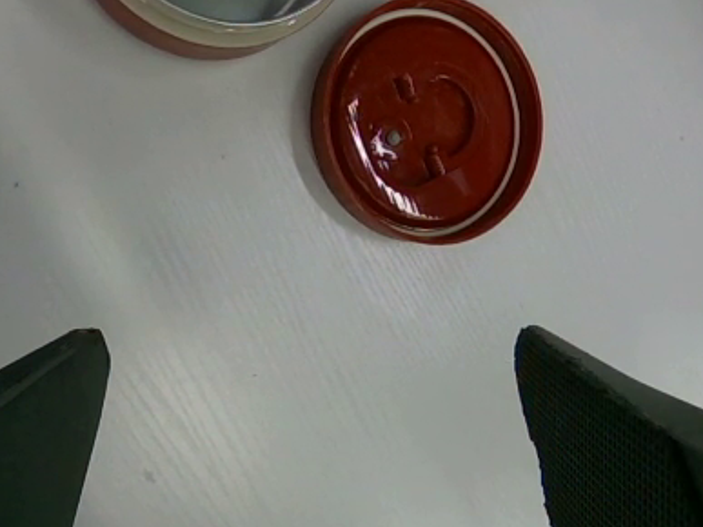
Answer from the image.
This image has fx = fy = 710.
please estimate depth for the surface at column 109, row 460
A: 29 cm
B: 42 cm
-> A
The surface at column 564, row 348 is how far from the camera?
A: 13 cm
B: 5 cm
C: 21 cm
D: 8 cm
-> A
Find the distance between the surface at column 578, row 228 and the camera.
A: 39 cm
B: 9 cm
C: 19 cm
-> A
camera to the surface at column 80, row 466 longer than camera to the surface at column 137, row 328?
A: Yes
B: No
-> B
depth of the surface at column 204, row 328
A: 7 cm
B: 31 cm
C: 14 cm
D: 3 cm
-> B
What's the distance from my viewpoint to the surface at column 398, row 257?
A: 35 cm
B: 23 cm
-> A
